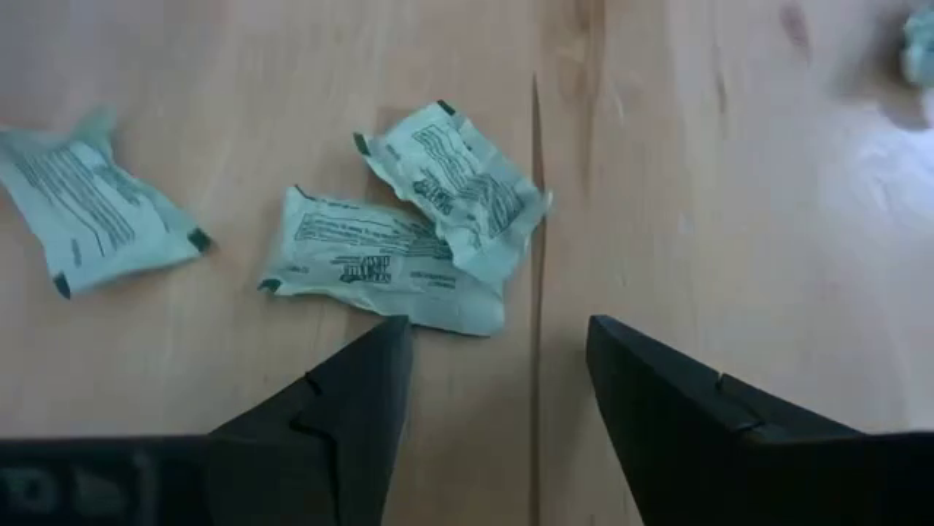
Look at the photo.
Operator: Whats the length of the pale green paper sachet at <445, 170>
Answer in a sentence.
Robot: My estimate is 4.6 cm.
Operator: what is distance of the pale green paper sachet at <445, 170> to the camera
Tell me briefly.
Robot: About 12.0 cm.
